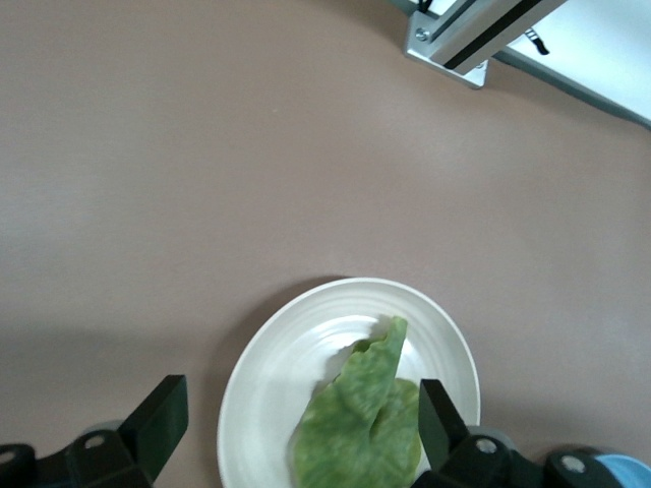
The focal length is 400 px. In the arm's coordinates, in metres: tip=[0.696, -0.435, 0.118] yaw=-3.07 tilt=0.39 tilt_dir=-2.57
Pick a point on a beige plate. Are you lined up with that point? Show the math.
Beige plate: at (276, 386)
Where the gripper would land: (260, 357)
Error right in the picture ≈ 0.012 m
Error up in the picture ≈ -0.023 m
Picture right, in the arm's axes = (cos(yaw), sin(yaw)) = (cos(-3.07), sin(-3.07)) = (-0.997, -0.072)
Picture up, in the arm's axes = (-sin(yaw), cos(yaw)) = (0.072, -0.997)
Move = error right × picture right + error up × picture up = 0.012 × (-0.997, -0.072) + (-0.023) × (0.072, -0.997) = (-0.014, 0.022) m
New position = tip + move = (0.696, -0.435) + (-0.014, 0.022) = (0.682, -0.413) m
Length of the move = √((-0.014)² + 0.022²) = 0.026 m
Lined up (within 0.02 m)? 0.026 ≥ 0.02, so no
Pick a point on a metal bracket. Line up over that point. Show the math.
Metal bracket: at (448, 46)
Where the gripper would land: (260, 357)
Error right in the picture ≈ 0.148 m
Error up in the picture ≈ 0.237 m
Picture right, in the arm's axes = (cos(yaw), sin(yaw)) = (cos(-3.07), sin(-3.07)) = (-0.997, -0.072)
Picture up, in the arm's axes = (-sin(yaw), cos(yaw)) = (0.072, -0.997)
Move = error right × picture right + error up × picture up = 0.148 × (-0.997, -0.072) + 0.237 × (0.072, -0.997) = (-0.130, -0.247) m
New position = tip + move = (0.696, -0.435) + (-0.130, -0.247) = (0.566, -0.682) m
Length of the move = √((-0.130)² + (-0.247)²) = 0.279 m
Lined up already (within 0.02 m)? 0.279 ≥ 0.02, so no
